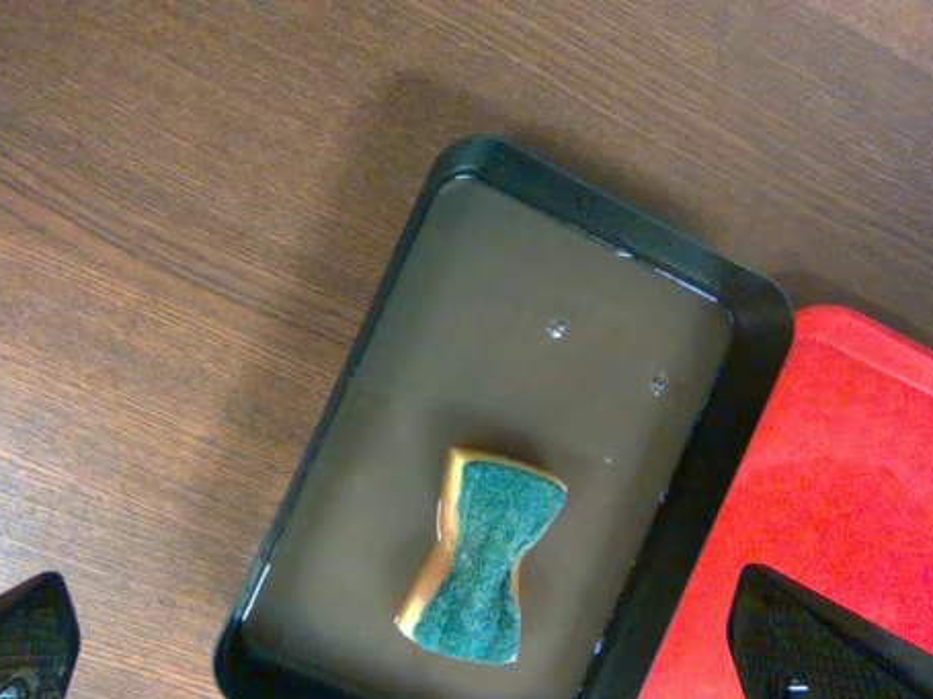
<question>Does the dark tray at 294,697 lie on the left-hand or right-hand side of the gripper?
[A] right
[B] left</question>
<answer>B</answer>
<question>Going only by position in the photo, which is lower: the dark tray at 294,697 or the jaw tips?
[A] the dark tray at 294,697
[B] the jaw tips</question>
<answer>A</answer>
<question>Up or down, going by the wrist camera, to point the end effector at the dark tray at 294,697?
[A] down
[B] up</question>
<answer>A</answer>
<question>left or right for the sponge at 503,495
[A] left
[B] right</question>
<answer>B</answer>
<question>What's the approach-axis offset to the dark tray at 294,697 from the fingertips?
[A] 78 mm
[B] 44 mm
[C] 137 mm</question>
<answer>C</answer>
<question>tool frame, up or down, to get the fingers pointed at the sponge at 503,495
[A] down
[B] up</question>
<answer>A</answer>
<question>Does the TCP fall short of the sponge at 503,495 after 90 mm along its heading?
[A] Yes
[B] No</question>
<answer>A</answer>
